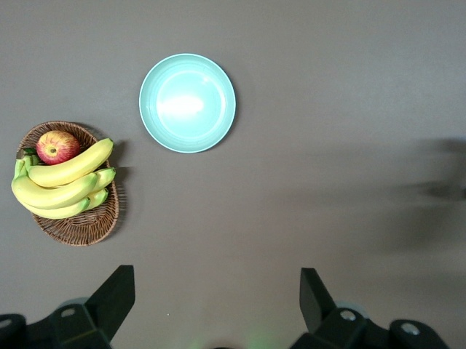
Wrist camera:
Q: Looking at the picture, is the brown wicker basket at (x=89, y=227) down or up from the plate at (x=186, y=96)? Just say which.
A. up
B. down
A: B
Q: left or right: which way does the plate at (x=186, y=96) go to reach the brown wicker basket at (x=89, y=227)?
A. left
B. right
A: A
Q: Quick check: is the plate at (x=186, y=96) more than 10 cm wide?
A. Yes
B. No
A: A
